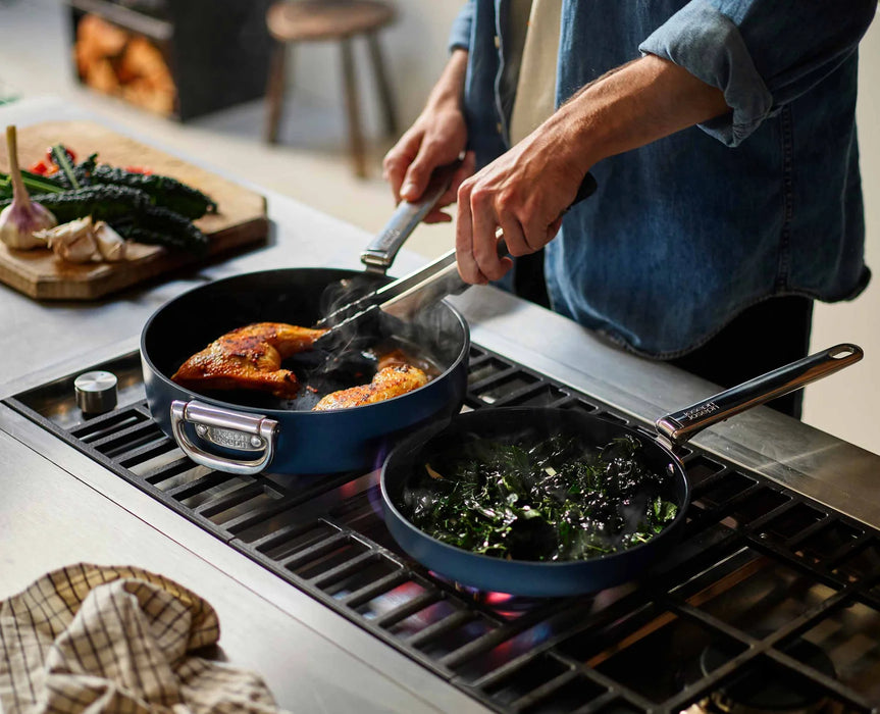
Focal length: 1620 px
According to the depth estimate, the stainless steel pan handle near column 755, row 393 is 1.3 m from the camera.
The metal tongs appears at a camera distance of 1.4 m.
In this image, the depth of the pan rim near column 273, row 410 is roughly 1.3 m.
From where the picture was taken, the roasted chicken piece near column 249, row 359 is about 1.4 m away.
